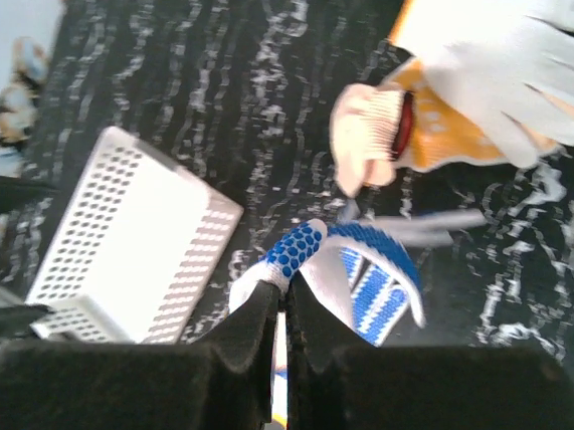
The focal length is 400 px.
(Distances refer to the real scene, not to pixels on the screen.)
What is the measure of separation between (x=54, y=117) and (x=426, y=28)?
65.2 cm

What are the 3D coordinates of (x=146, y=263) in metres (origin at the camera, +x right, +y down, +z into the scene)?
(-0.201, 0.070, 0.563)

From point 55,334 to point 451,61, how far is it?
1.968 ft

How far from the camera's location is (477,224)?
1.260 feet

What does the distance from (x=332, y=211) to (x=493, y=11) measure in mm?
252

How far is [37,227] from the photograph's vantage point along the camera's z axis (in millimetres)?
704

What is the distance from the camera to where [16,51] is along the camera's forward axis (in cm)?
76.6

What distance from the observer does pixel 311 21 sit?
504 millimetres

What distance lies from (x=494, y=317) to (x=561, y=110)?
196 mm

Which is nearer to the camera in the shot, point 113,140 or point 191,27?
point 113,140

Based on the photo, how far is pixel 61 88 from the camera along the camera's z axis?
2.385 ft

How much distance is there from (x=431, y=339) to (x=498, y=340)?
2.35 inches

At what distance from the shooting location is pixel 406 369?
0.102ft

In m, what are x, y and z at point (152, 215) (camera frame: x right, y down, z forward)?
(-0.194, 0.001, 0.569)

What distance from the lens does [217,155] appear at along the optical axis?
1.779ft

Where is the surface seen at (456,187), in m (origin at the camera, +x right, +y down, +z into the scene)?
(0.173, -0.028, 0.398)

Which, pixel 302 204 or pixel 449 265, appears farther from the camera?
pixel 302 204

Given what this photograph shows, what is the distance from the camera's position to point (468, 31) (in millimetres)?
386

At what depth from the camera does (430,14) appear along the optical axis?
404 millimetres

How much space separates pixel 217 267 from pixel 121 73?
1.252 ft

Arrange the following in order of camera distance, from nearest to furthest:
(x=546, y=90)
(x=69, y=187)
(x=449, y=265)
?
(x=546, y=90)
(x=449, y=265)
(x=69, y=187)

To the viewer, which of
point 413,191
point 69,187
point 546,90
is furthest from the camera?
point 69,187

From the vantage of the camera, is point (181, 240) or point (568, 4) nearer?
point (568, 4)
